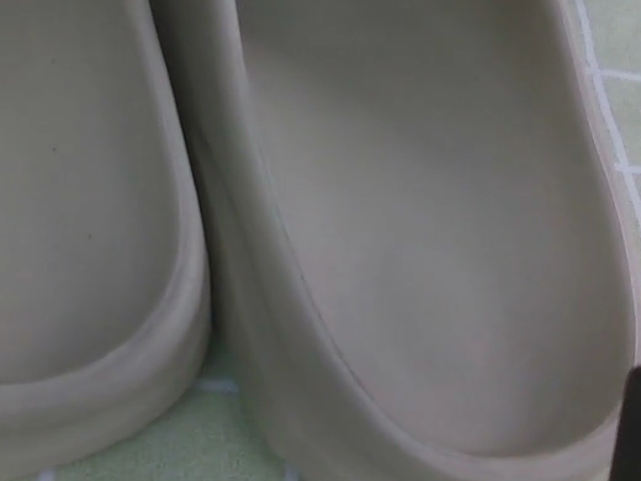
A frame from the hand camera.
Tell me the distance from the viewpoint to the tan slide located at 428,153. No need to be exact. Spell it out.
twenty-seven centimetres
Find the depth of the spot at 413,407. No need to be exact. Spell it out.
twenty-two centimetres
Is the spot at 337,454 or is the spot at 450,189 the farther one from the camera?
the spot at 450,189
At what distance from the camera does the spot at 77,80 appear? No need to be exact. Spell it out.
twenty-five centimetres
